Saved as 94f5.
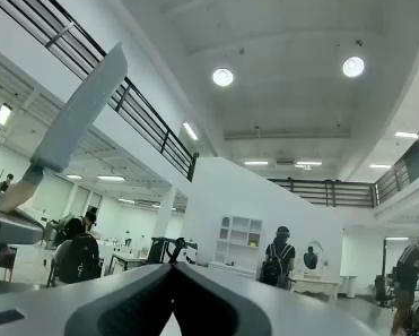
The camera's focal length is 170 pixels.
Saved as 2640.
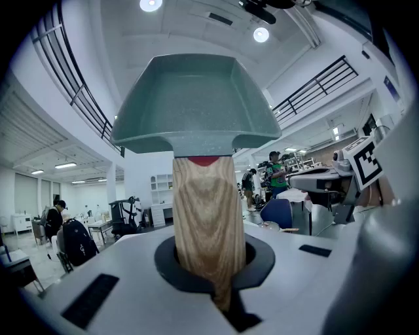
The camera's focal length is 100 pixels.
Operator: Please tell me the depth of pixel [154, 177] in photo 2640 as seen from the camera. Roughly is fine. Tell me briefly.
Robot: I'd say 3.6 m.
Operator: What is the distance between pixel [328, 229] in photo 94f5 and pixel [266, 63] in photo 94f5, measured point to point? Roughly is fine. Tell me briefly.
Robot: About 4.8 m.
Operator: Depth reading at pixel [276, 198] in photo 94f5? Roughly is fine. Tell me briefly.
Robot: Roughly 4.1 m from the viewpoint.
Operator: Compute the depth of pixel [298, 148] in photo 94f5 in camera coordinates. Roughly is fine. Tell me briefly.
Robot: The depth is 7.7 m.
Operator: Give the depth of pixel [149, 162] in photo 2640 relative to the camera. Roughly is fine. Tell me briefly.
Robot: The depth is 3.8 m.
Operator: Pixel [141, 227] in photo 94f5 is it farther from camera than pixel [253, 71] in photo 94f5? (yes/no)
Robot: Yes.
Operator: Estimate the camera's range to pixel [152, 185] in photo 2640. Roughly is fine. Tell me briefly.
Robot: Pixel [152, 185] in photo 2640 sits about 3.6 m away.
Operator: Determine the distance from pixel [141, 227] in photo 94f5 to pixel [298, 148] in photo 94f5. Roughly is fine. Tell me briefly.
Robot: I get 8.3 m.
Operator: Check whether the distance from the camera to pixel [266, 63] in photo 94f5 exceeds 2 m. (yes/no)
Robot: Yes.
